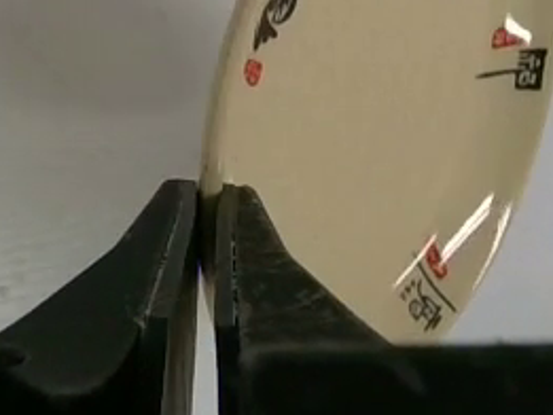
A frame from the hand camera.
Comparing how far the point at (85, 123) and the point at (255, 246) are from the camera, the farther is the point at (85, 123).
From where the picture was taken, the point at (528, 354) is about 3 cm away.
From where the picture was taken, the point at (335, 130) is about 18 cm away.
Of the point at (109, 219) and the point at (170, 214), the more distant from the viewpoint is the point at (109, 219).
